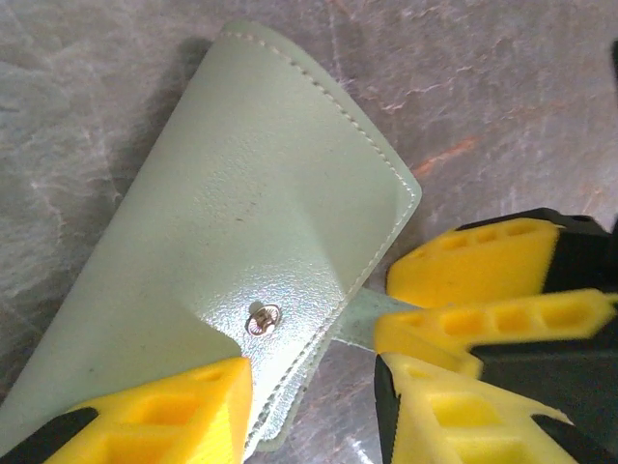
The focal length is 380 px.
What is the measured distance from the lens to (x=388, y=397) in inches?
3.14

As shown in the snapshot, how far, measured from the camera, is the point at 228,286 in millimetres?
82

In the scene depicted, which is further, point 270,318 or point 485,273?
point 485,273

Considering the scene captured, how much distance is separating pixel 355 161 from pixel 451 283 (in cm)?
8.2

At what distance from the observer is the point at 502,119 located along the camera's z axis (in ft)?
0.623

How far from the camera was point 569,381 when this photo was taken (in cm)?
8.5

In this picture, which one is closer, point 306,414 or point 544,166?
point 306,414

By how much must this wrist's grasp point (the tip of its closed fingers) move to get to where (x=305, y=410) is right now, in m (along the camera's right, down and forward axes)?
(-0.001, 0.032, 0.048)

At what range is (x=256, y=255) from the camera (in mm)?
84

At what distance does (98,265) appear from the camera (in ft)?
0.241

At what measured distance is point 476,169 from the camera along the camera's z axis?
0.184m

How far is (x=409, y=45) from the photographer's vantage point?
0.442 feet

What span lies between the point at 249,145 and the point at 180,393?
0.164 feet

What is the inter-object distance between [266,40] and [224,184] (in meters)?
0.030

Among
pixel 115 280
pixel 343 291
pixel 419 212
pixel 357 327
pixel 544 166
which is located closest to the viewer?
pixel 115 280

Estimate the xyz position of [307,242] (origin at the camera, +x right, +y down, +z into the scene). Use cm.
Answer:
(0.1, 0.2, 9.1)

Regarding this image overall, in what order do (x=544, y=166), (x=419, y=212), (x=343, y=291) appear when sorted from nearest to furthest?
(x=343, y=291) → (x=419, y=212) → (x=544, y=166)

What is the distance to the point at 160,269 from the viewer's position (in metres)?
0.074

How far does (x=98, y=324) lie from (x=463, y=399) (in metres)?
0.070

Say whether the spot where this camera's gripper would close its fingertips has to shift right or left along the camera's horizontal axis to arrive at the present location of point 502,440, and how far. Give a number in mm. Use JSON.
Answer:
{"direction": "right", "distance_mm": 29}

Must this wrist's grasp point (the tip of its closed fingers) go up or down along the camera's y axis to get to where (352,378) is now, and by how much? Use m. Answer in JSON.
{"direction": "down", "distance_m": 0.025}

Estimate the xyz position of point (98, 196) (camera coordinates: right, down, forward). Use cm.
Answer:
(-4.5, -0.8, 8.2)

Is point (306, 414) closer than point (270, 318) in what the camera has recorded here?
No

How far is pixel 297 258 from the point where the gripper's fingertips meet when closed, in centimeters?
2.9

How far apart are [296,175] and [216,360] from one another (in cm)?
4.5

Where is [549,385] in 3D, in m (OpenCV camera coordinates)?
(0.056, 0.035, 0.087)

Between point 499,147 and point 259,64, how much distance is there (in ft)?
0.533
